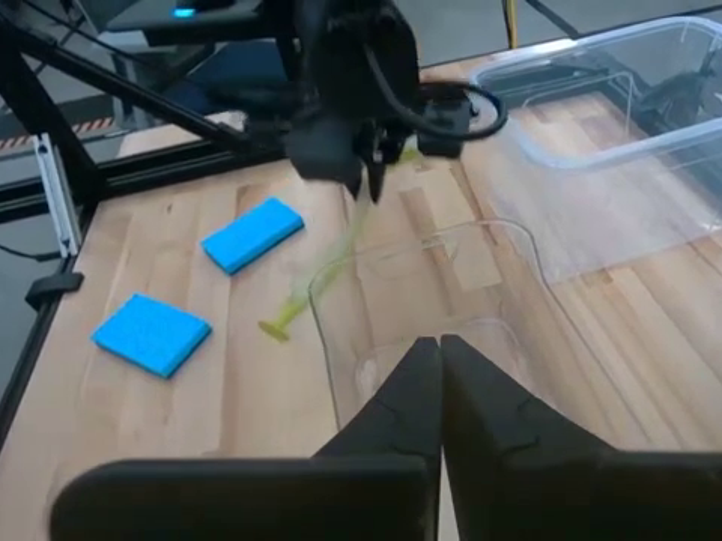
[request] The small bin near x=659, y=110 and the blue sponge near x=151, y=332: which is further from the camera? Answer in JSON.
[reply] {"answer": "small bin"}
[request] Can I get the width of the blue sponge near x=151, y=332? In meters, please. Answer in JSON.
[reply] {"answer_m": 0.067}
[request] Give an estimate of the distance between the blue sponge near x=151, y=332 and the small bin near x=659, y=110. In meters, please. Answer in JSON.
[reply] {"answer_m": 0.597}
